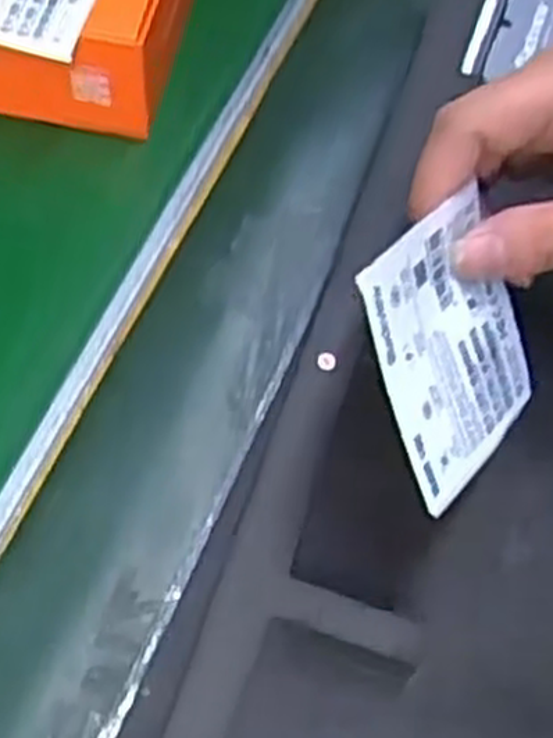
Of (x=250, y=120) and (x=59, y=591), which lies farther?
(x=250, y=120)

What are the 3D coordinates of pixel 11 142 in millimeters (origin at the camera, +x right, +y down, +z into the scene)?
(-136, -114, 562)

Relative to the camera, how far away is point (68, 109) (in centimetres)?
51.2

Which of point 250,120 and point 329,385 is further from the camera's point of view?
point 250,120

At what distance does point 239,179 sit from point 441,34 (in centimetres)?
10.6

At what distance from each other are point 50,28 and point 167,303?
126mm

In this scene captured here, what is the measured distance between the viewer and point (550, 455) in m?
0.381

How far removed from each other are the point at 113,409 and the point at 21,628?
9.9 cm

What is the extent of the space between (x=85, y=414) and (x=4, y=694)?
120mm

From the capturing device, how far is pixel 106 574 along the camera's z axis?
398 mm

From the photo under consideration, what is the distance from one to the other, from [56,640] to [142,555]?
46 millimetres

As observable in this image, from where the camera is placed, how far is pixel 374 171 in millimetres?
409

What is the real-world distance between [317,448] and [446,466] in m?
0.053

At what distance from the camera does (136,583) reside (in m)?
0.398

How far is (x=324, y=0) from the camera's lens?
21.88 inches

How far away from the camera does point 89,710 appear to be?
0.371 meters

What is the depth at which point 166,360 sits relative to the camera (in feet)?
1.466

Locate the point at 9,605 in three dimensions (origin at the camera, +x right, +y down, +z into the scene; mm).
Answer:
(-102, 90, 389)

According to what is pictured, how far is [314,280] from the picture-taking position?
1.547 ft

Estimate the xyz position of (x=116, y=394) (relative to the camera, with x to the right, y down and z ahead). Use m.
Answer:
(-0.067, 0.011, 0.439)
